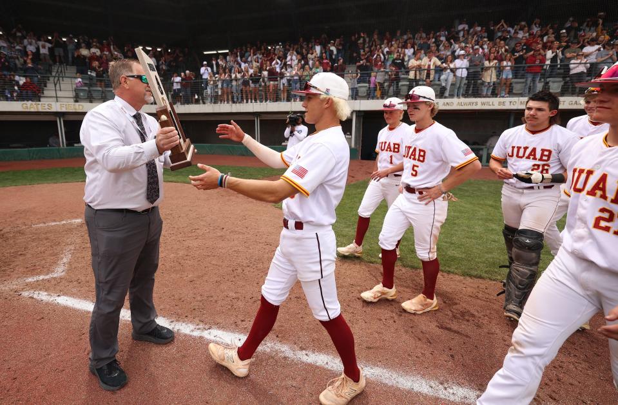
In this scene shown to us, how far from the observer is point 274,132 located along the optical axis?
74.6ft

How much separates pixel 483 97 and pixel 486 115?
138 inches

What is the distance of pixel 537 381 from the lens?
1.96 meters

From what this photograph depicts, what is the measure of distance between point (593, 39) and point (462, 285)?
17.1 meters

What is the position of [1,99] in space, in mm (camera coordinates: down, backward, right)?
(-5116, -17109, -15252)

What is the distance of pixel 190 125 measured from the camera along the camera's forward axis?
2508 centimetres

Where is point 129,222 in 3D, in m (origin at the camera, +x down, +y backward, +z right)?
(0.15, -2.61, -1.36)

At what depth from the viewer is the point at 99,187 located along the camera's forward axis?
2514 mm

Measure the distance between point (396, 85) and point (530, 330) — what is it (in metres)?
16.3

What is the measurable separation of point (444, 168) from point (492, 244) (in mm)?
3039

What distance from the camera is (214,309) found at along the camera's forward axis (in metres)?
3.73

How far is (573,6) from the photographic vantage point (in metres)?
19.0

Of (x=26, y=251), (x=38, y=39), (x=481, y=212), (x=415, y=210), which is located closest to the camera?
(x=415, y=210)

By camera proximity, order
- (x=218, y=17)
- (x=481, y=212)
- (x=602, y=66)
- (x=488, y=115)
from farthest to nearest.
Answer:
1. (x=218, y=17)
2. (x=488, y=115)
3. (x=602, y=66)
4. (x=481, y=212)

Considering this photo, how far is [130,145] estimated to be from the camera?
2609 millimetres

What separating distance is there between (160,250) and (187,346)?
2632 mm

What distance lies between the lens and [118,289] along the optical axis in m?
2.63

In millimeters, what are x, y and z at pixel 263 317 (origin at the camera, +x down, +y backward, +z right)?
(894, -2672, -355)

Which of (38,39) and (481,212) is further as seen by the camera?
(38,39)

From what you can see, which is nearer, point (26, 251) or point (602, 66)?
point (26, 251)

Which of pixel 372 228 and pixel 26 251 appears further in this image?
pixel 372 228

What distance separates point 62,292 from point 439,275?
4.73 metres

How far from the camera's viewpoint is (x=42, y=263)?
4836 mm
